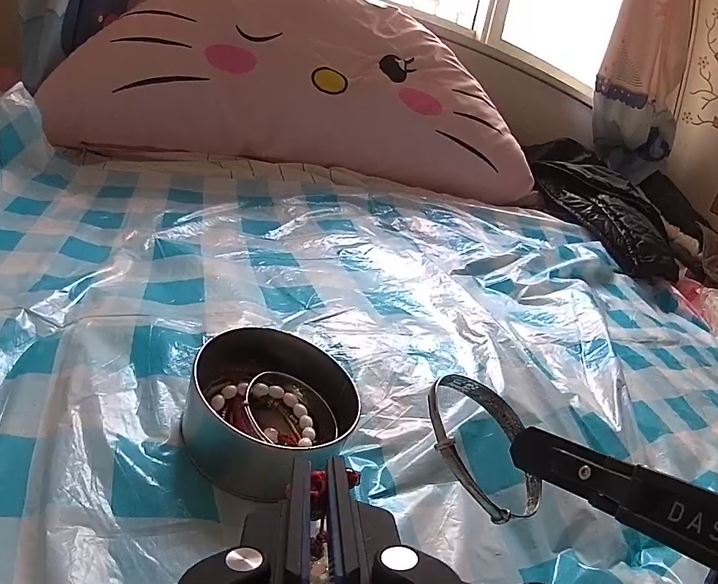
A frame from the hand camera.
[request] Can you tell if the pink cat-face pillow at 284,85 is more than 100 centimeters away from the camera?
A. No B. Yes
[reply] A
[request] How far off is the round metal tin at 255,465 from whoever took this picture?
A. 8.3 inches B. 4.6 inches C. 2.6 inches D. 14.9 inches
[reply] A
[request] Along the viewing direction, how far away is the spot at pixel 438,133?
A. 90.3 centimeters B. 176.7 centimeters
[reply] A
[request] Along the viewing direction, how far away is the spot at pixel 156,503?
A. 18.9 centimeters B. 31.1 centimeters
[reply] A
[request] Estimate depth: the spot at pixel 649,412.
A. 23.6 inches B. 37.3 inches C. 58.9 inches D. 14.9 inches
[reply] D
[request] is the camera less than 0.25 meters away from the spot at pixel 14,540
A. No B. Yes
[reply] B
